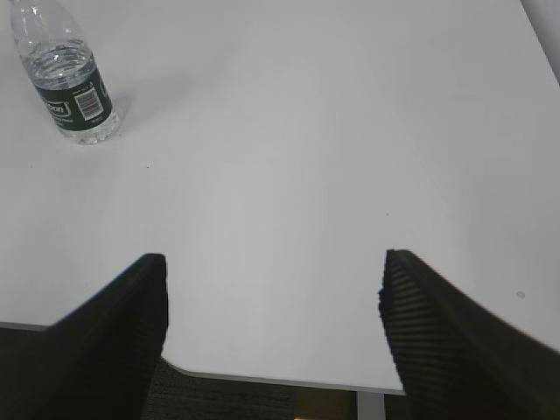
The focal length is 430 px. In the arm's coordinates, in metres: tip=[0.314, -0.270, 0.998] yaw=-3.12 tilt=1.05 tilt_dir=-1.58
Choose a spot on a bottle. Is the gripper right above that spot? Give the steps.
Bottle: at (73, 83)
Spot straight below the gripper: (255, 418)
Gap right in the picture ≈ -0.167 m
Gap up in the picture ≈ 0.254 m
Picture right, in the arm's axes = (cos(yaw), sin(yaw)) = (cos(-3.12), sin(-3.12)) = (-1.000, -0.022)
Picture up, in the arm's axes = (-sin(yaw), cos(yaw)) = (0.022, -1.000)
Move = gap right * picture right + gap up * picture up = -0.167 * (-1.000, -0.022) + 0.254 * (0.022, -1.000) = (0.173, -0.250) m
Target = tip + move = (0.314, -0.270) + (0.173, -0.250) = (0.487, -0.520) m
Length of the move = sqrt(0.173^2 + (-0.250)^2) = 0.304 m
Lined up (within 0.02 m)? 0.304 >= 0.02, so no
